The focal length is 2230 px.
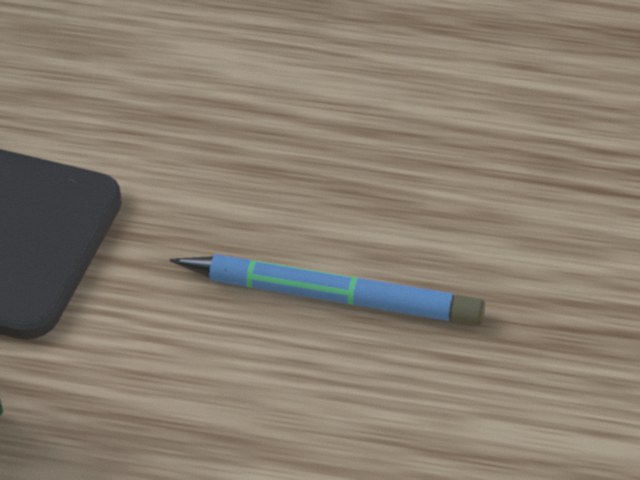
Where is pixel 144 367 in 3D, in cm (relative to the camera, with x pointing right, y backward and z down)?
(-5.8, -73.4, 4.2)

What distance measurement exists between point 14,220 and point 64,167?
29 mm

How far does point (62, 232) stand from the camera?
2.505ft

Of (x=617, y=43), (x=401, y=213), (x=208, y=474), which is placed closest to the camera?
(x=208, y=474)

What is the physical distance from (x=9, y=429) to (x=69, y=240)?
0.08m

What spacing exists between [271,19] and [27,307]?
0.17 meters

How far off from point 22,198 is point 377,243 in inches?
4.89

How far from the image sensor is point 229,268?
0.75m

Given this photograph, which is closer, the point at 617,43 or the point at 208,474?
the point at 208,474

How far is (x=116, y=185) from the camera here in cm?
77.8

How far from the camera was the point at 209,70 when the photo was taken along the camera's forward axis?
32.54 inches

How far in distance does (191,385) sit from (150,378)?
0.046ft

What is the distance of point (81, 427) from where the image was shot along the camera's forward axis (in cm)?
71.8

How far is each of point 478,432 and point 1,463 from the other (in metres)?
0.15

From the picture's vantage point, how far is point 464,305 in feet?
2.41

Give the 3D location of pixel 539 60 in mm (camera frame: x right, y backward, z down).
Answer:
(81, -825, -66)

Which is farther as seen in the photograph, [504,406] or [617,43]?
[617,43]

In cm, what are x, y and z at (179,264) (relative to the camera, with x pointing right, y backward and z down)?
(-4.8, -75.7, 0.8)

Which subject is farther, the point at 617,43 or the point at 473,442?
the point at 617,43

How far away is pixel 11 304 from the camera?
0.74 meters

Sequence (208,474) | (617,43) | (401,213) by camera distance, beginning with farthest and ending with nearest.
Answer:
(617,43) → (401,213) → (208,474)

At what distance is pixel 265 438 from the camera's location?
713 millimetres

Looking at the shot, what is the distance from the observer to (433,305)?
0.74 metres
